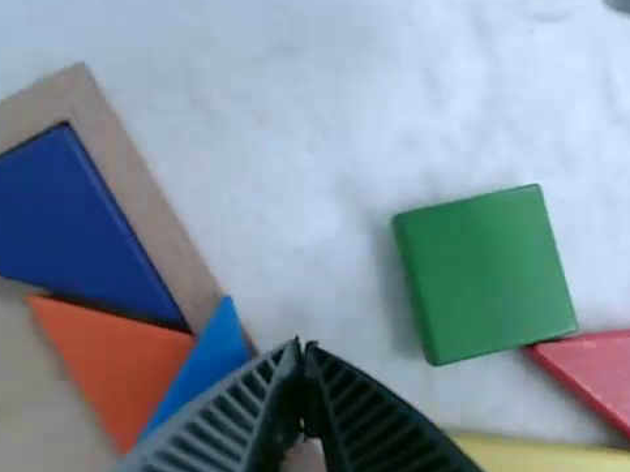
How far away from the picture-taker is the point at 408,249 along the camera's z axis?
13.1cm

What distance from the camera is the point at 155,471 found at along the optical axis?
8.8 centimetres

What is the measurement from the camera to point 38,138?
4.98 inches

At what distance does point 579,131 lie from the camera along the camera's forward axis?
0.146 meters

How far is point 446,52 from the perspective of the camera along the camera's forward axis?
0.145 meters

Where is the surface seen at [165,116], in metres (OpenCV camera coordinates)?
(-0.035, -0.028, 0.139)

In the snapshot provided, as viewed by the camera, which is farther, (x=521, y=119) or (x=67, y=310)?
(x=521, y=119)

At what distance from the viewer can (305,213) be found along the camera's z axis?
0.139 meters

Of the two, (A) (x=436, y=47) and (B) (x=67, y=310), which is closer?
(B) (x=67, y=310)

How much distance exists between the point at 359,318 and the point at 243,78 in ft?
0.206

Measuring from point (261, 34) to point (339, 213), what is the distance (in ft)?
0.152

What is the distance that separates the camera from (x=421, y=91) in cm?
14.4

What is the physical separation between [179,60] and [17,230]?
52mm

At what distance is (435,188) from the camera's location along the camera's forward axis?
0.467ft

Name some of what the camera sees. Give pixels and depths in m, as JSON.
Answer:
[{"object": "orange triangle", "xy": [115, 360], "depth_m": 0.123}, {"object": "wooden tray", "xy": [131, 185], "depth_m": 0.127}]

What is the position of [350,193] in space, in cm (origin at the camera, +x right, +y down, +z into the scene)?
(0.8, -1.0, 14.1)

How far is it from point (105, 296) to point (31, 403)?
0.097 feet
